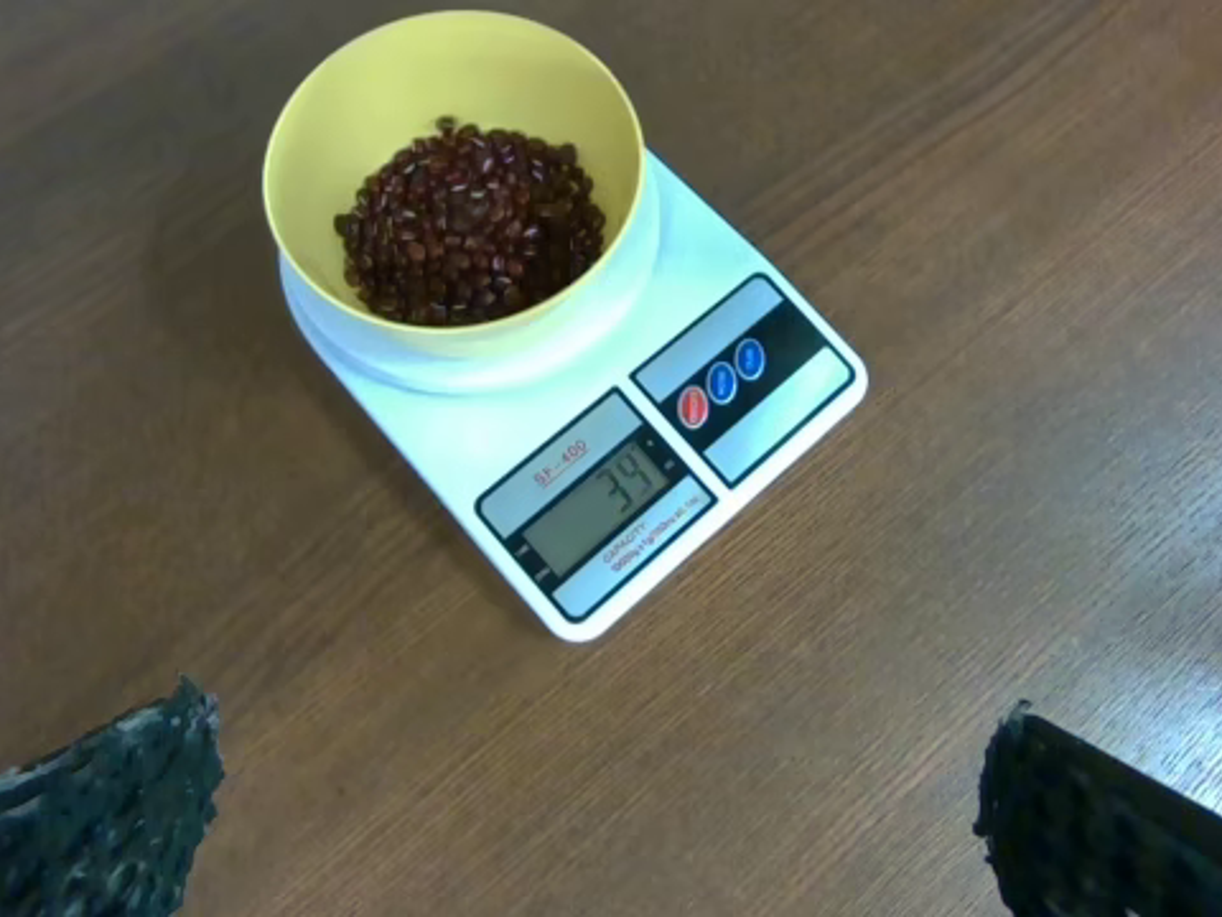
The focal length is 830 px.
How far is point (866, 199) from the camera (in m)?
0.354
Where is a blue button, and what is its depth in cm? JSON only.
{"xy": [749, 352], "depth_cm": 30.9}
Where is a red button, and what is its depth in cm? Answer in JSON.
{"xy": [693, 398], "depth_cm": 30.3}
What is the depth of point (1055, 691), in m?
0.290
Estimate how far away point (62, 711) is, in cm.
28.6
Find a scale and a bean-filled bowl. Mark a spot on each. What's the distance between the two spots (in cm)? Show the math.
Scale: pixel (596, 447), depth ≈ 29.6 cm
Bean-filled bowl: pixel (454, 151), depth ≈ 30.3 cm
Difference in the image plane ≈ 12.1 cm
Depth difference = 30.3 − 29.6 = 0.7 cm
Distance = √(difference in the image plane² + depth difference²) = √(12.1² + 0.7²) = 12.1 cm
